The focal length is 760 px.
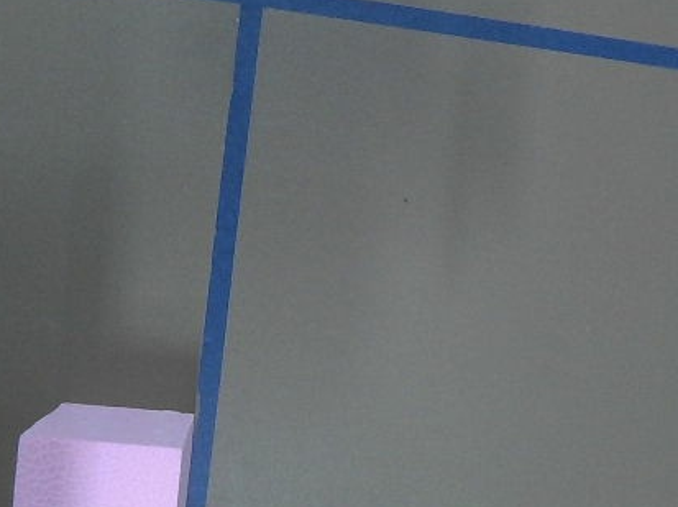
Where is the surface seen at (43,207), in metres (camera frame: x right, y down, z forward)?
(-0.132, -0.021, 0.338)

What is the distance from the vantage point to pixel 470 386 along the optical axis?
1.191 ft

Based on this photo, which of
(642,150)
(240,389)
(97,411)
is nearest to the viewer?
(97,411)

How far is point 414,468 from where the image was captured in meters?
0.360

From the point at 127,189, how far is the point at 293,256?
8.1 cm

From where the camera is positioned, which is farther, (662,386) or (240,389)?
(662,386)

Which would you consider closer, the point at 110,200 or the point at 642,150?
the point at 110,200

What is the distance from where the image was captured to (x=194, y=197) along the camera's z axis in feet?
1.137

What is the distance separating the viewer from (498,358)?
0.365 m

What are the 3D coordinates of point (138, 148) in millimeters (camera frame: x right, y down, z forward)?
(-91, -47, 343)

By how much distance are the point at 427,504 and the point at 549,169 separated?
0.171 meters

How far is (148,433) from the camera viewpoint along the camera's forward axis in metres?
0.295

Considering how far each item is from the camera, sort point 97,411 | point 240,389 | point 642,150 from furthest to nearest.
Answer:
point 642,150 → point 240,389 → point 97,411

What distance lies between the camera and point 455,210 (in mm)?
362

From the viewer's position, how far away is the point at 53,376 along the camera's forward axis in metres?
0.339

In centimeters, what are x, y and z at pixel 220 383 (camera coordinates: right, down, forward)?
(-5.5, 6.0, 34.8)

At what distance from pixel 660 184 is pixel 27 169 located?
298 mm

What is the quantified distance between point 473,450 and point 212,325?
13.9cm

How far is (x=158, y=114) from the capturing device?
0.344 m

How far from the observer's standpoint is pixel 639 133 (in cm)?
37.3

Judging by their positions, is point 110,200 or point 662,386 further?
point 662,386

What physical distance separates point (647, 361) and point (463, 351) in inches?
3.67

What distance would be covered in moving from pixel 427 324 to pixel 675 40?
18.3 cm
